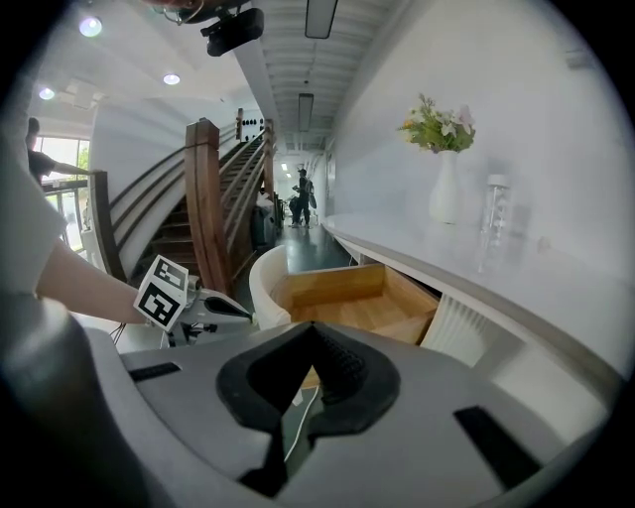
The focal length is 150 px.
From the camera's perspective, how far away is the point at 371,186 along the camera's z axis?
1348 millimetres

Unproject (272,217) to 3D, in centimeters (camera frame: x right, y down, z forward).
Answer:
(-72.4, -51.9, 243.0)

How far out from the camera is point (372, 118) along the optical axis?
3.692 ft

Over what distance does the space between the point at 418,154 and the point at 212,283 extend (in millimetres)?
1538

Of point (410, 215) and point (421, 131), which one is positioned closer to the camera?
point (421, 131)

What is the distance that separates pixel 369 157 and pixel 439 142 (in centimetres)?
122.1

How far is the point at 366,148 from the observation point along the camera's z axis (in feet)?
4.436

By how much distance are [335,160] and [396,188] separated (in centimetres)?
211.5

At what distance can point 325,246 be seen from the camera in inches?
104.75

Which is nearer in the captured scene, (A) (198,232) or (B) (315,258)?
(A) (198,232)

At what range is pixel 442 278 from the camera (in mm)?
89

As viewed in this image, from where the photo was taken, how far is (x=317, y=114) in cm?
242.8

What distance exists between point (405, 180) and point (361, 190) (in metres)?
0.766

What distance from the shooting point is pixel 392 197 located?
1025mm

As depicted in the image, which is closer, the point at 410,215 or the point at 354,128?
the point at 410,215

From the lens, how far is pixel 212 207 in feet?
2.536

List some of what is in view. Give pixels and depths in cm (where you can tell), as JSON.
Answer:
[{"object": "wooden staircase", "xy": [203, 199], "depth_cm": 72.2}, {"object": "open drawer", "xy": [348, 298]}]

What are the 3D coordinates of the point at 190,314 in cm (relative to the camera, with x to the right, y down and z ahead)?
(-19.3, 10.2, 18.1)
